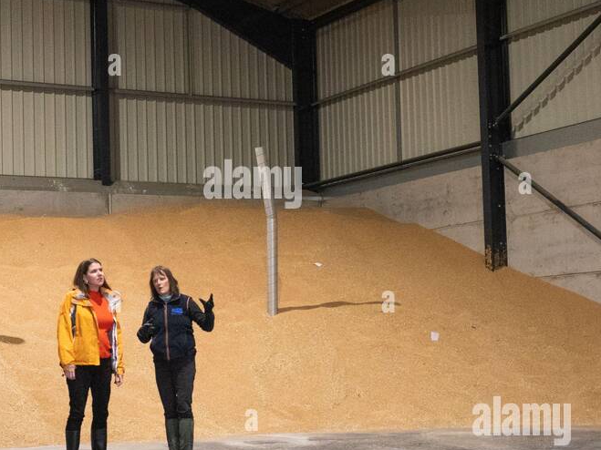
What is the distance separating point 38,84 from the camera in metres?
26.9

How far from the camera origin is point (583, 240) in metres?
21.8

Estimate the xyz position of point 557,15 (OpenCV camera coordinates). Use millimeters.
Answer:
(5082, -4142, 22664)

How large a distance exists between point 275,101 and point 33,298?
11.5m

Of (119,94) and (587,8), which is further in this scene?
(119,94)

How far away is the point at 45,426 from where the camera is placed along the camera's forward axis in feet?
49.3

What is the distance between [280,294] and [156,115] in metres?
7.92

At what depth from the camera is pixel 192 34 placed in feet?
95.4

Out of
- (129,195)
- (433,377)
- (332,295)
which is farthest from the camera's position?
(129,195)

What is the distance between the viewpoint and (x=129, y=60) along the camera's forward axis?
92.5 feet

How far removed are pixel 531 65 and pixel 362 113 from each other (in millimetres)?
5908

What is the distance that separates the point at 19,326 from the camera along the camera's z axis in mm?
18753

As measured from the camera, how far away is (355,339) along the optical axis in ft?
66.2

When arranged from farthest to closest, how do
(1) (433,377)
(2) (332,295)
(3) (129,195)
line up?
(3) (129,195), (2) (332,295), (1) (433,377)

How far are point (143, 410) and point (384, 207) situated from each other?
12.8 metres

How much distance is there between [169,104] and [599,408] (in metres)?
14.7

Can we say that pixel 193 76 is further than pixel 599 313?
Yes

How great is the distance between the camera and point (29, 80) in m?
26.8

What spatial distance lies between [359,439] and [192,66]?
16.2 metres

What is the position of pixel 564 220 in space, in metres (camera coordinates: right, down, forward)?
(5.13, -0.08, 22.25)

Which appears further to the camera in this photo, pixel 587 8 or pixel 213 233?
pixel 213 233

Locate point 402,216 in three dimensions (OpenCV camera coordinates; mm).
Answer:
(2420, -206, 27033)

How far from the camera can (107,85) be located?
27751 mm
